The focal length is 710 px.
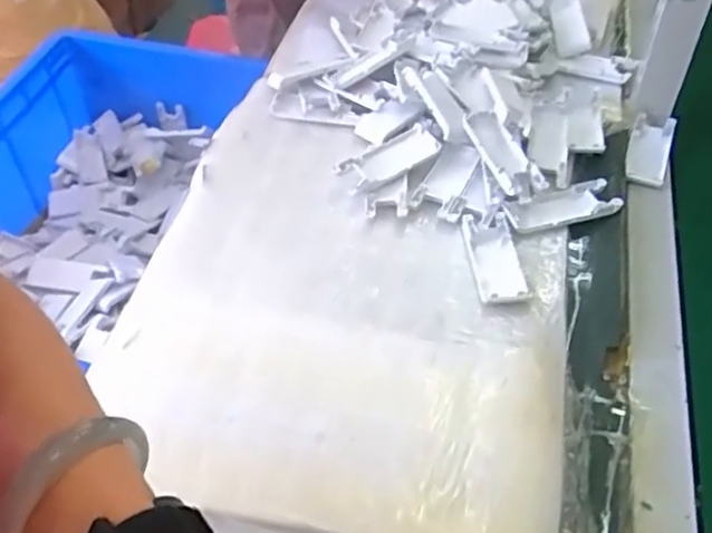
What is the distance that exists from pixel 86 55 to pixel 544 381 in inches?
31.75

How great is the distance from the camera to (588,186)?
67.6cm

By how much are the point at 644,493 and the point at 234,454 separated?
281 mm

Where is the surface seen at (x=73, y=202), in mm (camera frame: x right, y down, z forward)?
(-405, -92, 1014)

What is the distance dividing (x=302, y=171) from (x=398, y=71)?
16.5 centimetres

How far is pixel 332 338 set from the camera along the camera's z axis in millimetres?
556

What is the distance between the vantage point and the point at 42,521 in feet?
0.945

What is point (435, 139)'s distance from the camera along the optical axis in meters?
0.696

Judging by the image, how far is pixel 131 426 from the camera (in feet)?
1.061

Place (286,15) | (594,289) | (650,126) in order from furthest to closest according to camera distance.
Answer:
1. (286,15)
2. (650,126)
3. (594,289)

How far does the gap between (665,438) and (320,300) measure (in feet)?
0.920

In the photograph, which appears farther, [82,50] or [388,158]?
[82,50]

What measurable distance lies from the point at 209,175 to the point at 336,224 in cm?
13.8

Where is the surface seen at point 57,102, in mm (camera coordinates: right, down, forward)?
(-431, -238, 1022)

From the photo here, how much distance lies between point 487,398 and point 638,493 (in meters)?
0.118

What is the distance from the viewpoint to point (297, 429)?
50.2cm

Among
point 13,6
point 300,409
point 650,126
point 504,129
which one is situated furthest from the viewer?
point 13,6

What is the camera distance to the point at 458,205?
2.142 ft

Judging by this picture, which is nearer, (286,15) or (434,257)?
(434,257)

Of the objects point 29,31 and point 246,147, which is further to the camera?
point 29,31

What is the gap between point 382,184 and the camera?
0.668 meters

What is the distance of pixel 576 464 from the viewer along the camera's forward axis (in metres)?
0.492

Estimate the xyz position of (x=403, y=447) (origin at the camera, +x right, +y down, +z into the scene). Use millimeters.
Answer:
(33, 125, 489)
